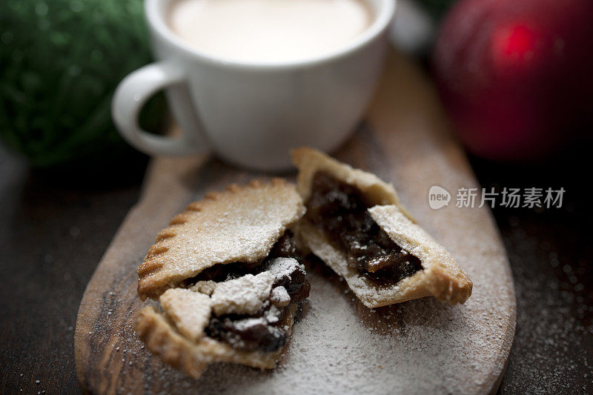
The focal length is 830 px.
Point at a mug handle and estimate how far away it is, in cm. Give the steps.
Pixel: (137, 100)
Endpoints: (138, 69), (159, 154)
Span in the image = √((159 - 138)² + (154 - 69)²) = 88 px
Physical span ≈ 3.0 cm
Distance from the camera = focal length · physical span / span in the image = 830 · 3.0 / 88 = 28.3 cm
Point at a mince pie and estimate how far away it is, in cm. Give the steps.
Pixel: (225, 279)
Endpoints: (176, 367), (282, 180)
Span in the image = √((282 - 176)² + (367 - 180)²) = 215 px
Physical span ≈ 6.4 cm
Distance from the camera = focal length · physical span / span in the image = 830 · 6.4 / 215 = 24.7 cm
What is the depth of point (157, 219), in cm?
29.1
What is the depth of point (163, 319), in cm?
24.0
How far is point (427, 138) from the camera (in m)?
0.329
